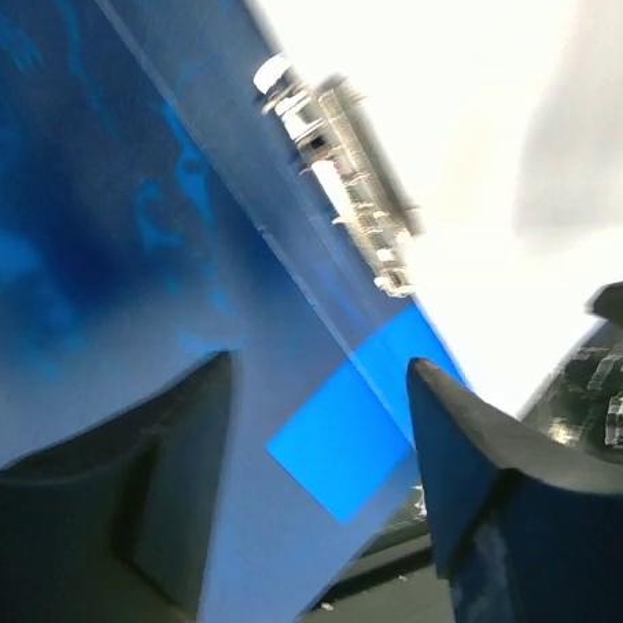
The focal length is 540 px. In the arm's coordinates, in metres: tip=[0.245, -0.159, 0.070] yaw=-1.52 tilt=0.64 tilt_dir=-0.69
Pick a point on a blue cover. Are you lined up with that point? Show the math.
Blue cover: pixel (95, 239)
Where the gripper would land, going straight down: (250, 289)
Gap right in the image ≈ -0.051 m
Gap up in the image ≈ 0.026 m
Image right, in the arm's axes = (cos(yaw), sin(yaw)) = (cos(-1.52), sin(-1.52)) = (0.051, -0.999)
Image up, in the arm's axes = (-sin(yaw), cos(yaw)) = (0.999, 0.051)
Move = gap right * image right + gap up * image up = -0.051 * (0.051, -0.999) + 0.026 * (0.999, 0.051) = (0.023, 0.052) m
Goal = tip + move = (0.245, -0.159) + (0.023, 0.052) = (0.268, -0.107) m
Length of the move = sqrt(0.023^2 + 0.052^2) = 0.057 m
Lined up (within 0.02 m)? 0.057 >= 0.02, so no
